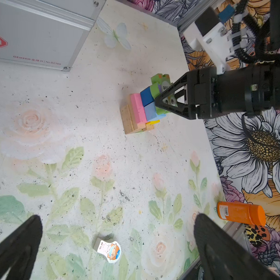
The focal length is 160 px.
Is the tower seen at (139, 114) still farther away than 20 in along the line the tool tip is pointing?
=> No.
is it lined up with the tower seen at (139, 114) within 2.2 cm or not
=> No.
